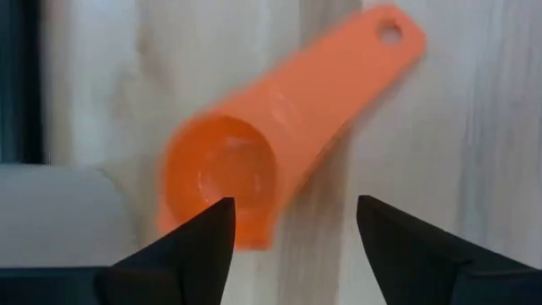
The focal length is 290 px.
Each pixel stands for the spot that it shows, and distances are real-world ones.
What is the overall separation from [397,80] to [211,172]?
0.308 feet

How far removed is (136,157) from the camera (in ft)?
0.601

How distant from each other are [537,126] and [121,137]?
211 mm

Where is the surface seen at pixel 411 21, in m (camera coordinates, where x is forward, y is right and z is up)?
(0.116, 0.056, 0.052)

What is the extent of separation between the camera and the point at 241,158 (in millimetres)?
140

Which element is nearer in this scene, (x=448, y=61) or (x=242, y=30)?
(x=448, y=61)

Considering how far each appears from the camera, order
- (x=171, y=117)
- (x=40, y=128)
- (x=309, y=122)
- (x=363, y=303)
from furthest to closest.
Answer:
1. (x=40, y=128)
2. (x=171, y=117)
3. (x=363, y=303)
4. (x=309, y=122)

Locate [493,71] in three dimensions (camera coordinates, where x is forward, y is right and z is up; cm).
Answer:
(10.9, 8.3, 3.0)

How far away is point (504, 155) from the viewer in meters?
0.108

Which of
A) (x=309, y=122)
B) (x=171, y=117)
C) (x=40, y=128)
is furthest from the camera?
(x=40, y=128)

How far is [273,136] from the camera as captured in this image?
0.113m

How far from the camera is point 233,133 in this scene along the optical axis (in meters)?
0.132

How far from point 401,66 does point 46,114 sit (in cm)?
24.6

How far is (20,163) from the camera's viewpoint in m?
0.210

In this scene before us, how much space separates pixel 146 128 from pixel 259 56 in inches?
3.35

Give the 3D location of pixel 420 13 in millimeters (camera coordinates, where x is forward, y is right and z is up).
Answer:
(117, 60, 55)

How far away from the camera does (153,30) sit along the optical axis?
172mm

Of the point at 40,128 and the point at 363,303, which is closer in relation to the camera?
the point at 363,303

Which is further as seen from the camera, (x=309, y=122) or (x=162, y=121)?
(x=162, y=121)

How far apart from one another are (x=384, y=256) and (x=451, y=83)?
0.074 m

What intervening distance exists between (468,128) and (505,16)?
0.041m

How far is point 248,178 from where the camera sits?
139 millimetres

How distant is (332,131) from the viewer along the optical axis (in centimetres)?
11.1
